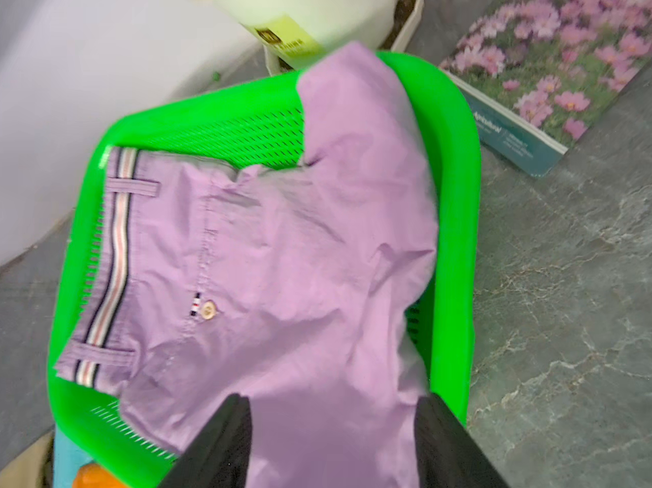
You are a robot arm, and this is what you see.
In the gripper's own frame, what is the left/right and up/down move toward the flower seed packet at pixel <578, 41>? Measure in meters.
0.158 m right / 0.087 m up

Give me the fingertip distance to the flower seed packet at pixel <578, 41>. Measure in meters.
0.256 m

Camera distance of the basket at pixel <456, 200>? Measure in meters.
0.156 m

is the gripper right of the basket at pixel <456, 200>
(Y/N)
N

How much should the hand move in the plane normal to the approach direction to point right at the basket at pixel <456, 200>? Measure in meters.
0.057 m right / 0.027 m up

